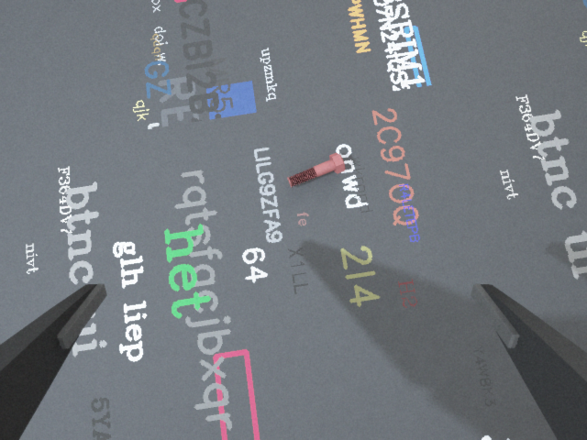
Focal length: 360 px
How far off is the point at (393,137) from the hand's fingertips? Answer: About 125 mm
How far in the gripper's pointing direction does the bolt lie beyond the fingertips? Answer: About 93 mm
Measure the sideways offset of the bolt from the jaws. Answer: Right by 15 mm
With depth held fixed, what translation aligns the gripper with the point at (566,86)? Answer: Right by 151 mm, up by 42 mm
From the hand camera, give the bolt's vertical offset from the gripper centerline. Answer: Up by 5 mm
